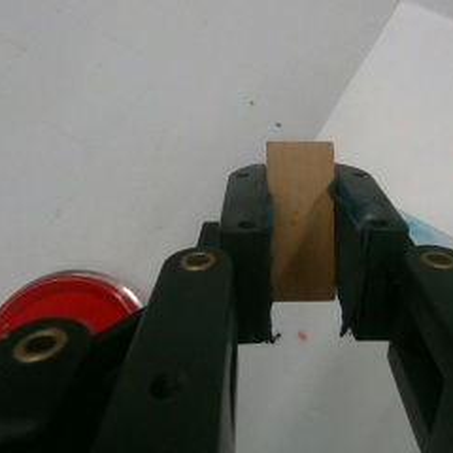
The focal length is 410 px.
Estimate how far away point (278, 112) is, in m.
0.205
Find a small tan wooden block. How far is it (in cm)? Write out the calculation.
Pixel: (299, 159)
Endpoints: (299, 142), (301, 298)
Size in the image = √((301 - 299)² + (298 - 142)²) = 156 px
Real size ≈ 4.0 cm
Depth = focal length × real size / size in the image = 410 × 4.0 / 156 = 10.5 cm
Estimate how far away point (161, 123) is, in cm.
20.8
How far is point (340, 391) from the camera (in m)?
0.168
